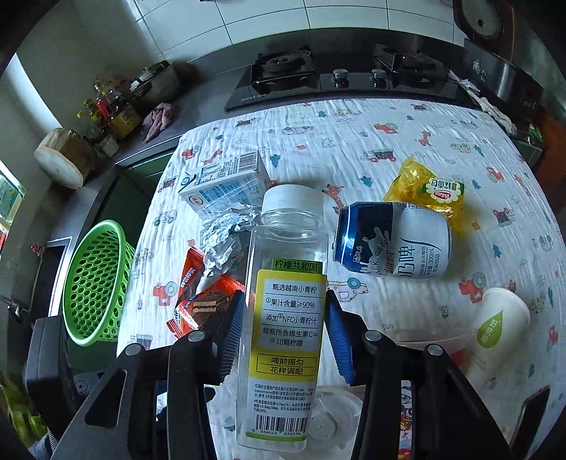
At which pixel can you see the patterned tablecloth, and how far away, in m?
(354,142), 0.302 m

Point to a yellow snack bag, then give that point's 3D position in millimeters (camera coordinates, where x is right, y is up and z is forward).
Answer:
[428,191], at (155, 52, 188)

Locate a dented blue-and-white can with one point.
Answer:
(393, 241)

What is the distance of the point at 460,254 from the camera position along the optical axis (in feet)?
0.616

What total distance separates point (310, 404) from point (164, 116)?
2.463 feet

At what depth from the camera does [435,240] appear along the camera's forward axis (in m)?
0.150

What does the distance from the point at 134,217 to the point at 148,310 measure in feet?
1.893

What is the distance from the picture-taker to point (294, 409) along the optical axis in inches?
3.37

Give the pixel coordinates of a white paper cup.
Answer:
(499, 329)

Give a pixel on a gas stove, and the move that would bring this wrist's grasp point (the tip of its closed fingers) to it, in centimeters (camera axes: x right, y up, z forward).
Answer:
(340,78), offset (14.9, 45.7, 30.5)

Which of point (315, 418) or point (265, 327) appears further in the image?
point (315, 418)

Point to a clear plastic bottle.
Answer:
(283, 318)

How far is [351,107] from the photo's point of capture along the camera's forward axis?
35.3 cm

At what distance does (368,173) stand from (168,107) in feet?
2.198

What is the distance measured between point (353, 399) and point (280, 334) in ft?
0.446

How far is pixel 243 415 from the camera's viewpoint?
8.6 cm

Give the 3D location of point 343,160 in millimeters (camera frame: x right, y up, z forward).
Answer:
(88, 114, 287)

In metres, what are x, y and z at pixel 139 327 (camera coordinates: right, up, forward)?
(-0.198, -0.120, 0.239)

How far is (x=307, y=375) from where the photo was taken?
3.59 inches

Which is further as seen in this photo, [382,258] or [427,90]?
[427,90]

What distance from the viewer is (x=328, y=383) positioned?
16.9 centimetres

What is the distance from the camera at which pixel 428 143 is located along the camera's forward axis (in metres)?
0.271

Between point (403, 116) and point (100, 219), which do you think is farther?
point (100, 219)
